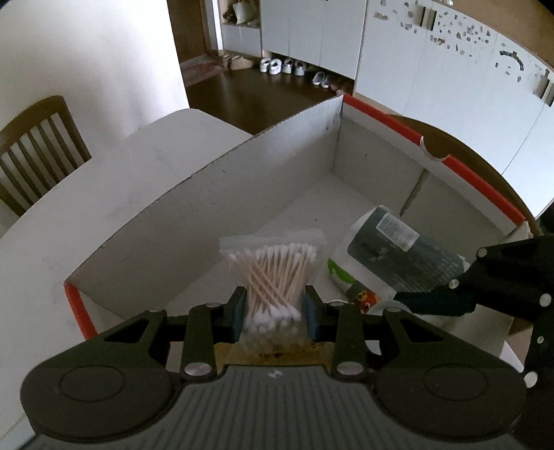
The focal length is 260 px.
Question: What distance is the point at (275, 320) from the camera at in millimeters? Return JSON.
Answer: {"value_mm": 141}

Question: What distance is the point at (297, 146) from the camera at in millimeters? Return JSON.
Answer: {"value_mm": 224}

Question: What distance is the point at (86, 165) from the camera at in millimeters? Return JSON.
Answer: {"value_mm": 338}

Question: What distance is the point at (92, 92) from the camera at in millimeters? Return JSON.
Answer: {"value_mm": 711}

Question: What distance is the point at (473, 241) from the camera at in millimeters? Return JSON.
Answer: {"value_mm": 192}

Question: What distance is the point at (318, 52) from the camera at in millimeters? Return JSON.
Answer: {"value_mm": 1650}

Question: Say the depth of the point at (403, 156). [millimeters] Return JSON.
Answer: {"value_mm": 211}

Question: How far from the point at (92, 92) is the point at (403, 156) in millimeters? Return JSON.
Answer: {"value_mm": 1067}

